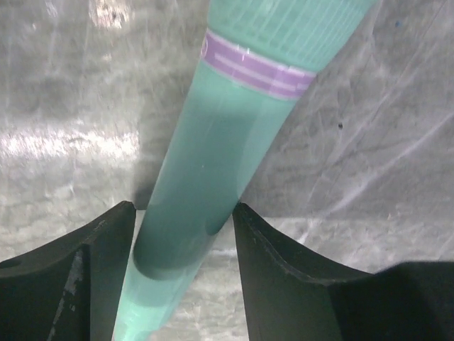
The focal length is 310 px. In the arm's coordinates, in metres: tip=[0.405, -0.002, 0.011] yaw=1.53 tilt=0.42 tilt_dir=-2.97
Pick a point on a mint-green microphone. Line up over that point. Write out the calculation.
Mint-green microphone: at (274, 39)
Spot straight below the gripper: (181, 207)
Gap right in the picture ~ 0.032 m
Gap up in the picture ~ 0.078 m
Picture right, in the arm's axes = (cos(yaw), sin(yaw)) = (cos(1.53), sin(1.53)) = (0.041, 0.999)
Picture up, in the arm's axes = (-sin(yaw), cos(yaw)) = (-0.999, 0.041)
Move = gap right * picture right + gap up * picture up = 0.032 * (0.041, 0.999) + 0.078 * (-0.999, 0.041) = (-0.077, 0.035) m
New position = tip + move = (0.405, -0.002) + (-0.077, 0.035) = (0.328, 0.033) m
Distance to move = sqrt((-0.077)**2 + 0.035**2) = 0.085 m
Already lined up (within 0.02 m)? 0.085 >= 0.02, so no
